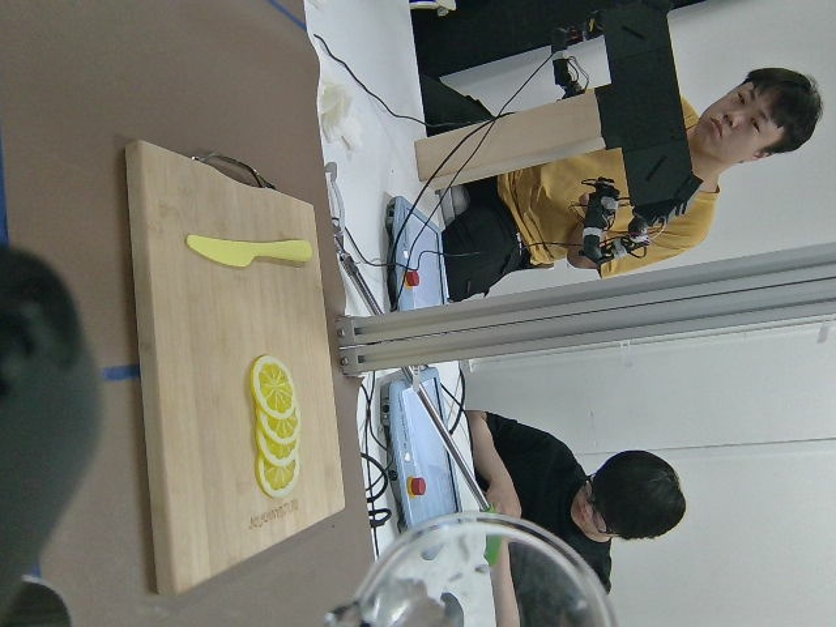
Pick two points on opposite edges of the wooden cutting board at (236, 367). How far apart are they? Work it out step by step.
Actual span ≈ 32.4 cm
Endpoints: (222, 174), (251, 556)
Span in the image = √((251 − 222)² + (556 − 174)²) = 383 px
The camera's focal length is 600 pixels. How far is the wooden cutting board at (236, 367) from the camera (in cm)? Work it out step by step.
Distance from the camera = focal length × actual span / span in the image = 600 × 32.4 / 383 = 50.8 cm
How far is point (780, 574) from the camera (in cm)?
220.1
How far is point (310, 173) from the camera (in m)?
0.705
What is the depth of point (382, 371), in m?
1.034
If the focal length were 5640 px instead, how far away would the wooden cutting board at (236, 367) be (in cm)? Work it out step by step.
Distance from the camera = focal length × actual span / span in the image = 5640 × 32.4 / 383 = 477.1 cm
